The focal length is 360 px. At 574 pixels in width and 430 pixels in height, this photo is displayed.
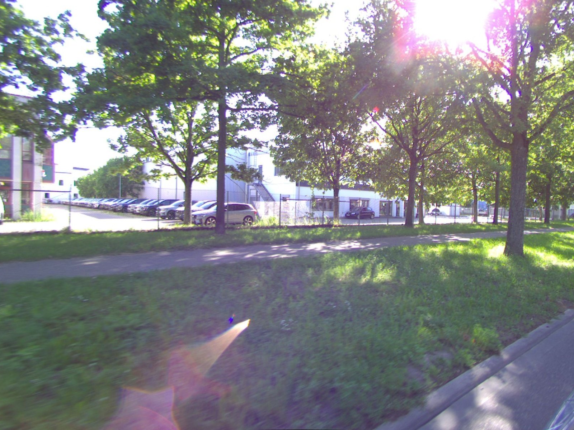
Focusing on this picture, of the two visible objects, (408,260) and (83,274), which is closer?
(83,274)

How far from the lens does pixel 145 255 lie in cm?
874

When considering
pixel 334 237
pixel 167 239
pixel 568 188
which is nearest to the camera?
pixel 167 239

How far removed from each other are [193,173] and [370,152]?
11.8 meters

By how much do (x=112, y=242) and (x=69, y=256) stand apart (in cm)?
210

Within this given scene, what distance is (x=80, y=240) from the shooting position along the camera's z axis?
1060 cm

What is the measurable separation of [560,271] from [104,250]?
10.6 meters

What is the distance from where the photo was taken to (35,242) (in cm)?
1010

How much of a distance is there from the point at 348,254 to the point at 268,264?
2512mm

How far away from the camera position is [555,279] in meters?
6.66

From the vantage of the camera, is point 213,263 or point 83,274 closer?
point 83,274

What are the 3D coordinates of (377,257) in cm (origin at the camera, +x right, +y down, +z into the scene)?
(235, 106, 912)

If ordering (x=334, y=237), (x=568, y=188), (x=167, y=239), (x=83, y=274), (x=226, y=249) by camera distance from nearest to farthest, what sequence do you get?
1. (x=83, y=274)
2. (x=226, y=249)
3. (x=167, y=239)
4. (x=334, y=237)
5. (x=568, y=188)

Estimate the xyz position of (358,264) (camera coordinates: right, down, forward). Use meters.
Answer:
(1.65, 1.09, 8.07)

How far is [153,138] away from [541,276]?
14.6 meters

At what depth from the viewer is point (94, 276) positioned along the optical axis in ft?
20.7

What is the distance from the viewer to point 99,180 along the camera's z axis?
6855cm

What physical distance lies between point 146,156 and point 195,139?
2.54 m

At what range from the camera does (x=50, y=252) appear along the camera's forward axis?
832cm

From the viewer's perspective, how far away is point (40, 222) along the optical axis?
79.6 ft

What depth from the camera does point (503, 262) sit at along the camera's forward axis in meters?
8.83

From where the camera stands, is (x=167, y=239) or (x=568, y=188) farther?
(x=568, y=188)

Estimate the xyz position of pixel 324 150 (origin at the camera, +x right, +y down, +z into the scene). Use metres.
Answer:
(2.30, -3.74, 21.23)
